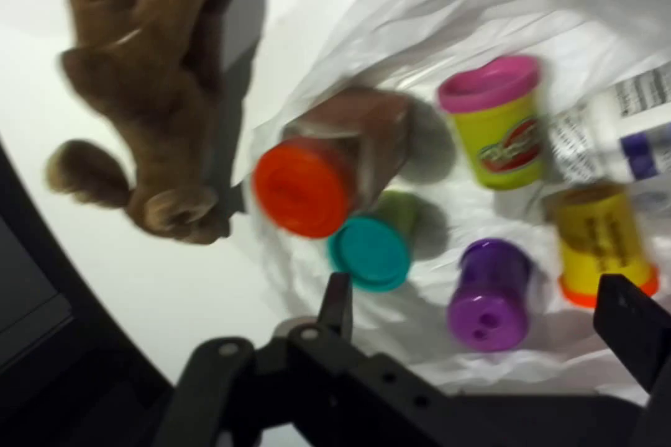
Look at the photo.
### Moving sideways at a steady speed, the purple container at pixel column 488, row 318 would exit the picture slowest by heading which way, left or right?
left

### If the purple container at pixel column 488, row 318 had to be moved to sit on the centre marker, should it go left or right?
left

